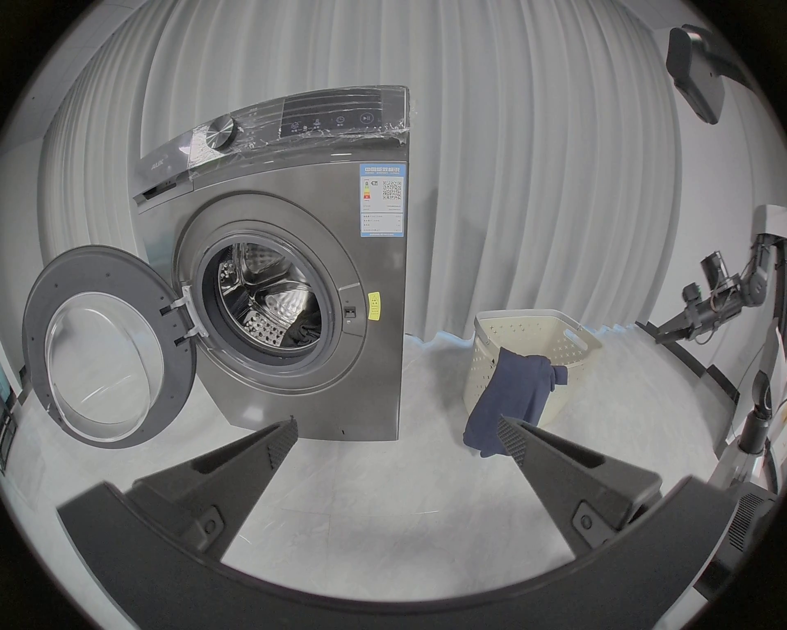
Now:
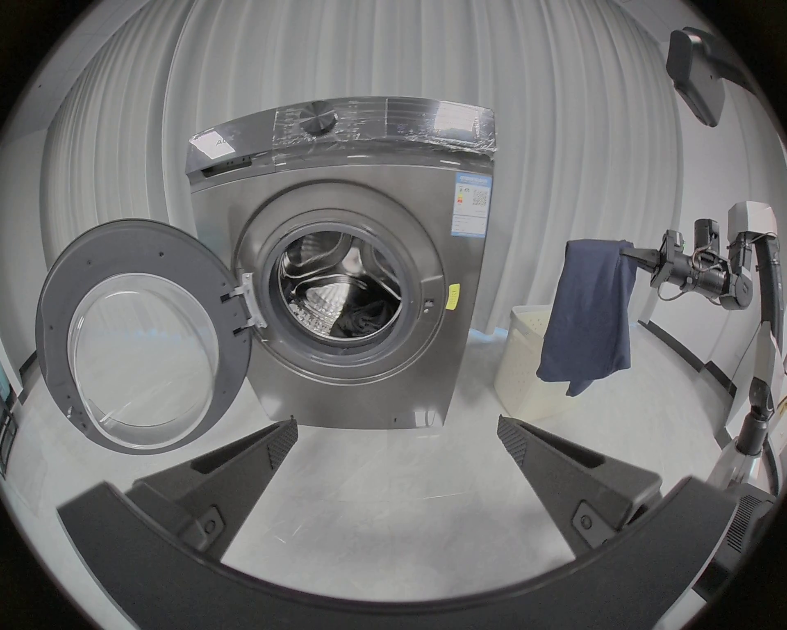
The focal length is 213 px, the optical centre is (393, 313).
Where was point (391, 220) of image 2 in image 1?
[298, 226]
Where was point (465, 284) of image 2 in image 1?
[386, 291]
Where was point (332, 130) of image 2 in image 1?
[232, 142]
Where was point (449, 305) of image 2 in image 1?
[372, 315]
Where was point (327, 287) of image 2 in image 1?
[283, 294]
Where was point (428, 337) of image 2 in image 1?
[358, 349]
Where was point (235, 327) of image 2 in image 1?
[176, 337]
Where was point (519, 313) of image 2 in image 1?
[482, 319]
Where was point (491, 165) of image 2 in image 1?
[403, 152]
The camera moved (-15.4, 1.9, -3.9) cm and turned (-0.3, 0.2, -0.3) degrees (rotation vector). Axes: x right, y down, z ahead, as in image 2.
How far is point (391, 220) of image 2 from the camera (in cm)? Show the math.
Same point in image 1: (298, 226)
Lens distortion: too large to triangulate
Depth: about 35.7 cm
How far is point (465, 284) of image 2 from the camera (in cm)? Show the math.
Same point in image 1: (386, 291)
Lens distortion: small
Without the rotation = (386, 291) rotated by (0.3, -0.2, 0.3) degrees = (385, 290)
Shift in x = 385 - 465 = -80 px
Pixels from centre = 385 - 393 = -8 px
Depth = (focal length * move right - pixels from centre * move ahead) / shift = (213 * (-15.4) - (-8) * (-3.9)) / (-80) = (-3280.2 - 31.2) / (-80) = -3311.4 / (-80) = 41.4 cm
